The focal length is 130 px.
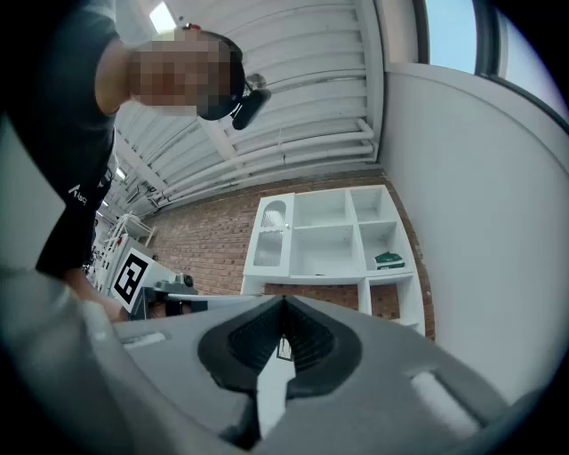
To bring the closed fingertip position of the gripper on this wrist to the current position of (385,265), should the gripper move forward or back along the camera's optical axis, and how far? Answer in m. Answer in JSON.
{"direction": "forward", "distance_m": 0.525}

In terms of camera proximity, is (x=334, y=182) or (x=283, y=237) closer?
(x=283, y=237)

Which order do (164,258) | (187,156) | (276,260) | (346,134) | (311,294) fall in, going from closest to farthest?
(276,260), (311,294), (346,134), (164,258), (187,156)

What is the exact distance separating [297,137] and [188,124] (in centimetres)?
173.0

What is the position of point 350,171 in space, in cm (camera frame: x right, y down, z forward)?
(86.2, -70.9, 158.1)

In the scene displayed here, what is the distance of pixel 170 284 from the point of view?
13.5 centimetres

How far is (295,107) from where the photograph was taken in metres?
1.353

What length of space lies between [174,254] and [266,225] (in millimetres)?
1732

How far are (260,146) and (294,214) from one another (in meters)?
1.372

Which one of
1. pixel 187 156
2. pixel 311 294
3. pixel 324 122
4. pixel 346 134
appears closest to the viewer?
pixel 311 294

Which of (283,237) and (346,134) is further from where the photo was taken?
(346,134)

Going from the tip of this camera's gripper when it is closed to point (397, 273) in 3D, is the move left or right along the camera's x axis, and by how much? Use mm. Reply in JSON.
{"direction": "right", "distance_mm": 617}

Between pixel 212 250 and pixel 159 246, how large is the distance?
5.064ft

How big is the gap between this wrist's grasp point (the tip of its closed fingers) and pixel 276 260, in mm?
744

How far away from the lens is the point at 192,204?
2322 millimetres

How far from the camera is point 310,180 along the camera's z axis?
66.12 inches

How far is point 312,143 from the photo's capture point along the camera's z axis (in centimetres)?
131.9

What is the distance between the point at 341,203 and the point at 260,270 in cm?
85.9

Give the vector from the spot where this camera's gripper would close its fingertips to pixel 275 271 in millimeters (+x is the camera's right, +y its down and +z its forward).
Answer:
(-50, 221, 679)

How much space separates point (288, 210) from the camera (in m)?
1.020

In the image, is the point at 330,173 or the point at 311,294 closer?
the point at 311,294

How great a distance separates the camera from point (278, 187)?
1.776 metres

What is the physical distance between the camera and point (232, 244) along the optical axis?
4.769 feet

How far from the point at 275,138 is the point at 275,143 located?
7.8 cm

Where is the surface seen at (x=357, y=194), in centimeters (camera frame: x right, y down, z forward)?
(59.4, -26.0, 99.6)

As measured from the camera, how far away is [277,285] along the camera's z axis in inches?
41.79

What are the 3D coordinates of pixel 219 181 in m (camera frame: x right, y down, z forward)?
(-1.013, -0.690, 1.907)
